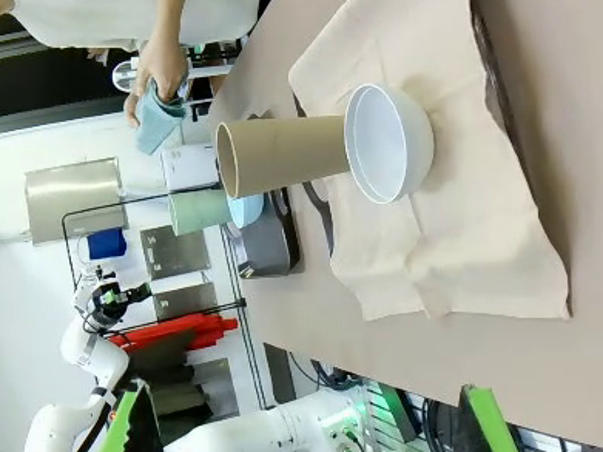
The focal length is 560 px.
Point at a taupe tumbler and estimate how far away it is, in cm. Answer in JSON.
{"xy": [266, 155], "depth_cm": 57.2}
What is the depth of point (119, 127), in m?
4.483
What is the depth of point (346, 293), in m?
0.796
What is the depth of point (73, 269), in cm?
436.6
